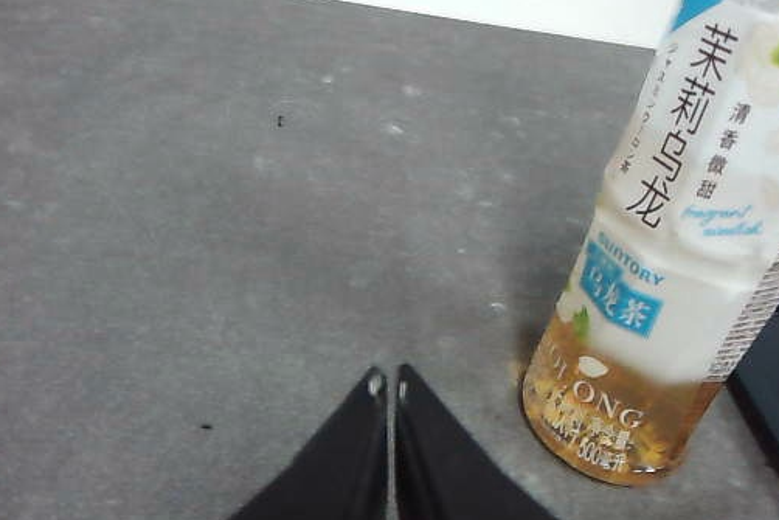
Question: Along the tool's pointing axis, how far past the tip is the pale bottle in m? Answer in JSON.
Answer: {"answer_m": 0.081}

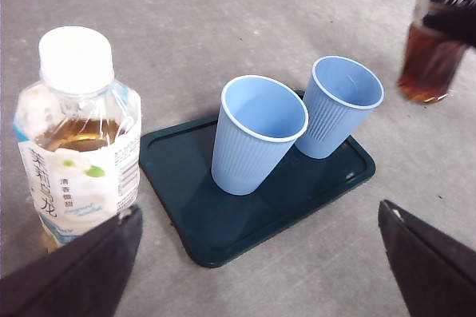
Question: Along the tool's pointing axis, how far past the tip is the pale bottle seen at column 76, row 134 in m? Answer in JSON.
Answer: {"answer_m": 0.061}

